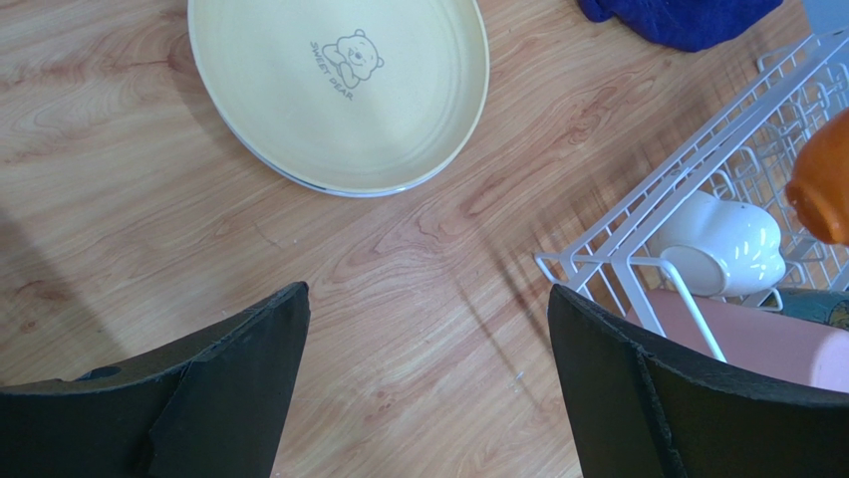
- If you guide a person facing the camera toward the white bowl located at (717,238) by clock directions, with 12 straight ahead, is it closer to 9 o'clock or 3 o'clock?
- 9 o'clock
- Suppose two copies of the white bowl located at (717,238) slid sideways at the same speed in opposite directions. Which way, right or left, is the one that exits the photo last going?
- left
